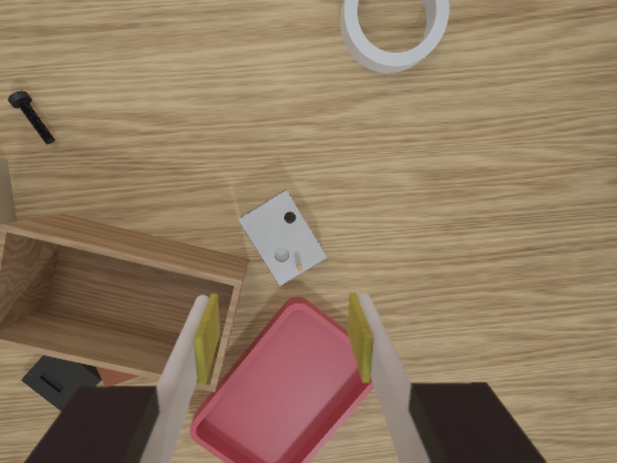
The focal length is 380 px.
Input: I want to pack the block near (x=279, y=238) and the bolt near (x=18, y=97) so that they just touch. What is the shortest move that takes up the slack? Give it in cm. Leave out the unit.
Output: 20.0
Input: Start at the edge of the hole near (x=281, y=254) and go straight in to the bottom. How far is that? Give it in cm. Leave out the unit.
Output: 0.7
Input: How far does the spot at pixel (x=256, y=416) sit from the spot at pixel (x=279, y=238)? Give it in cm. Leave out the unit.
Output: 21.4
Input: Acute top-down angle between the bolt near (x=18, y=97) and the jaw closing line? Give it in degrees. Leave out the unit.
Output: 57
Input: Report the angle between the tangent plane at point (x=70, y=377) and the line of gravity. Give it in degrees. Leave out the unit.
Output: 89
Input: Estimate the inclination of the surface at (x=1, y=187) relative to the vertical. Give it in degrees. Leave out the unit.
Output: 0
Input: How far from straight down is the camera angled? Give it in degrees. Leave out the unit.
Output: 9
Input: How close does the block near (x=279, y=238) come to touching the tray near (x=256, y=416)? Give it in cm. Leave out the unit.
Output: 2.7
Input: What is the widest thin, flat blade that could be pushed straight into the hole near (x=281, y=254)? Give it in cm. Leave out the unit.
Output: 1.5
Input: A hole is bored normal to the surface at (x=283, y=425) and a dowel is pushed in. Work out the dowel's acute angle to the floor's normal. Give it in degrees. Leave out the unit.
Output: 0
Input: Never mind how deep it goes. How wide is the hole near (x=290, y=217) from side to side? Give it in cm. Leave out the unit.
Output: 1.2
